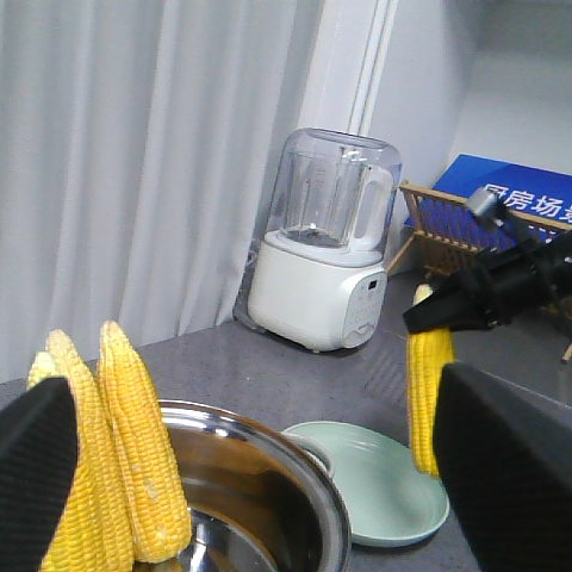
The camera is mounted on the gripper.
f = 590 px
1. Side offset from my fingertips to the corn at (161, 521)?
It comes to 2.5 inches to the left.
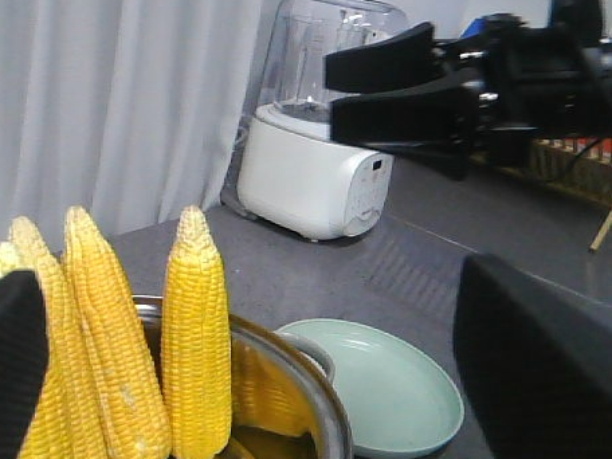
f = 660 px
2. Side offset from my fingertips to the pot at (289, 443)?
It comes to 1.3 inches to the right.
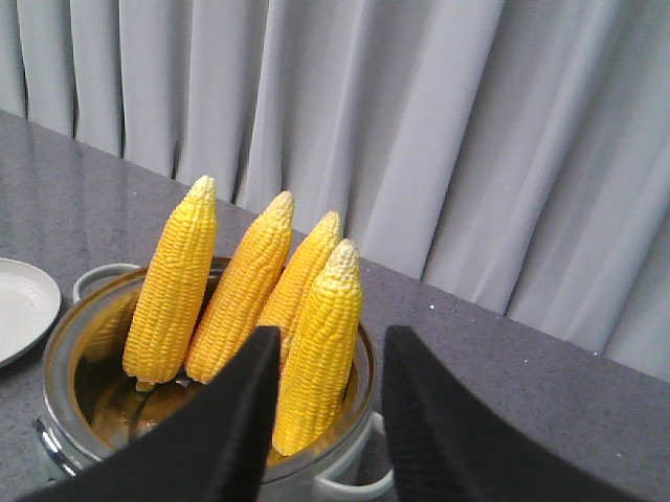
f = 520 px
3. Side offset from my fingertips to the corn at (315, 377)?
It comes to 0.5 inches to the left.
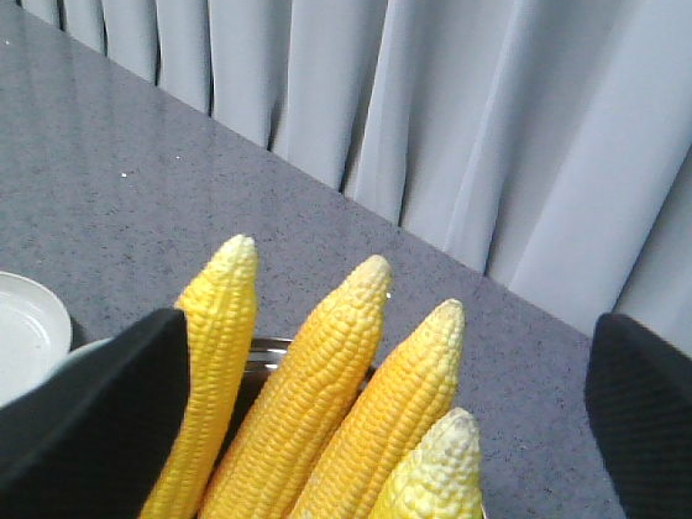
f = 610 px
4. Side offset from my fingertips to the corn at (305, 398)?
It comes to 1.8 inches to the left.
